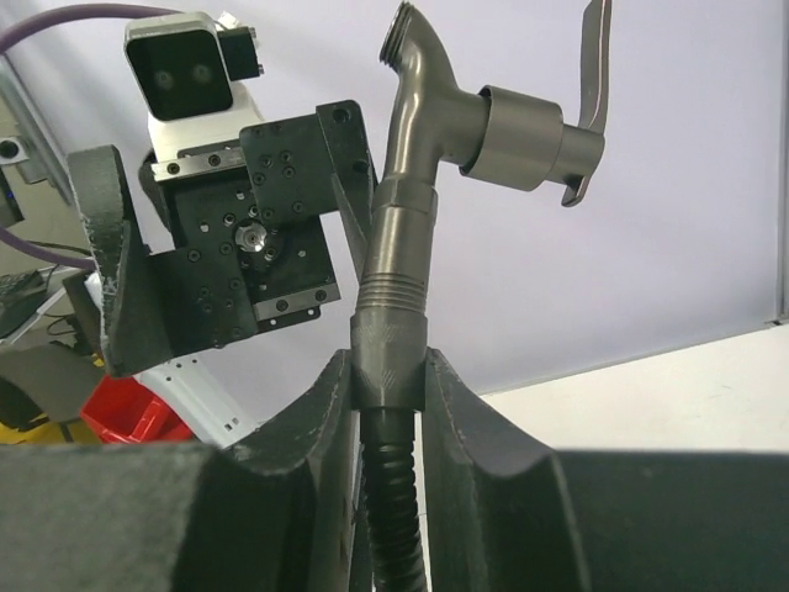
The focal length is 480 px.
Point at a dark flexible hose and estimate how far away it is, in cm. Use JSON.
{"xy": [390, 477], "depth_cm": 12.3}
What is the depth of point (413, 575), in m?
0.122
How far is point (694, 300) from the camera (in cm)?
78.7
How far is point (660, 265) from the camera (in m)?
0.764
